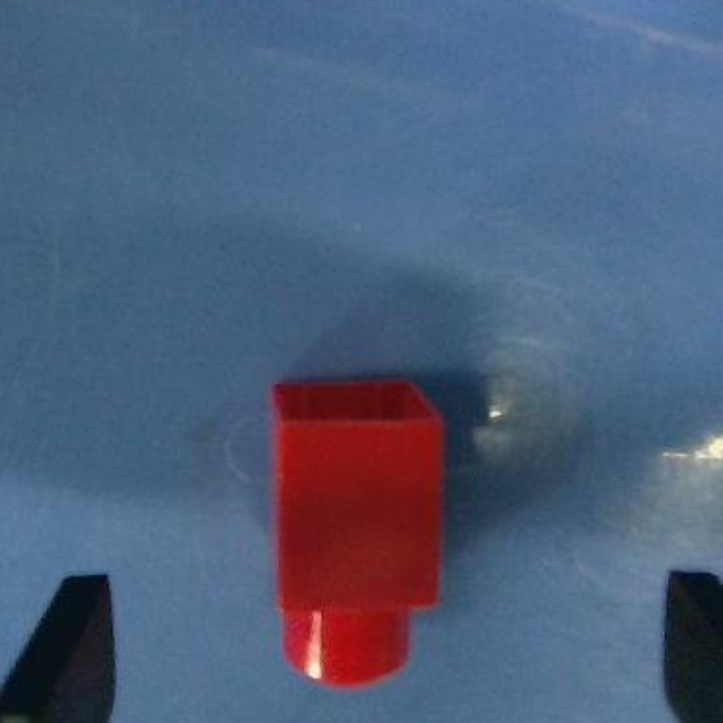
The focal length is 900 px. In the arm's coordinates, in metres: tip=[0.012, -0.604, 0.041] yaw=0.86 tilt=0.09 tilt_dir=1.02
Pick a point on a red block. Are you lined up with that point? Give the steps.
Red block: pixel (359, 447)
Where the gripper would land: (380, 550)
Gap right in the image ≈ -0.003 m
Gap up in the image ≈ 0.021 m
Image right, in the arm's axes = (cos(yaw), sin(yaw)) = (cos(0.86), sin(0.86)) = (0.652, 0.758)
Image up, in the arm's axes = (-sin(yaw), cos(yaw)) = (-0.758, 0.652)
Move = gap right × image right + gap up × image up = -0.003 × (0.652, 0.758) + 0.021 × (-0.758, 0.652) = (-0.018, 0.011) m
New position = tip + move = (0.012, -0.604) + (-0.018, 0.011) = (-0.006, -0.593) m
Length of the move = √((-0.018)² + 0.011²) = 0.021 m
Lined up (within 0.02 m)? 0.021 ≥ 0.02, so no
